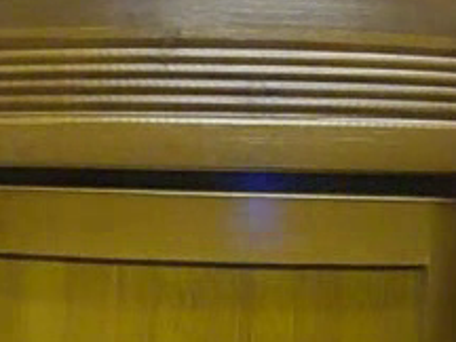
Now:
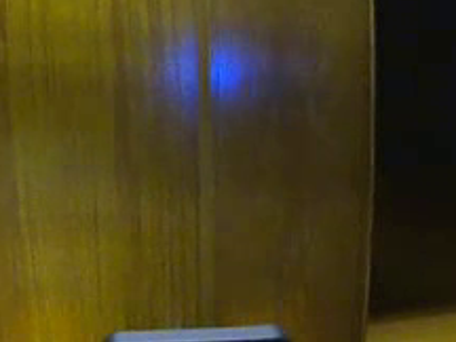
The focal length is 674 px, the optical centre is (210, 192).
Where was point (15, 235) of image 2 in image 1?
out of view
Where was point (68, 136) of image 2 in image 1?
out of view
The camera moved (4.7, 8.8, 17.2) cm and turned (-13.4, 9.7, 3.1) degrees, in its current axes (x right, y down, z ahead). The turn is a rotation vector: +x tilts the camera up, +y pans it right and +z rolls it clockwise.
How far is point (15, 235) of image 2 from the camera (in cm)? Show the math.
Match in image 1: out of view, so can't triangulate
Estimated depth ≈ 12.6 cm
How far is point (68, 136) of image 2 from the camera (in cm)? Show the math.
Match in image 1: out of view, so can't triangulate
Estimated depth ≈ 12.4 cm
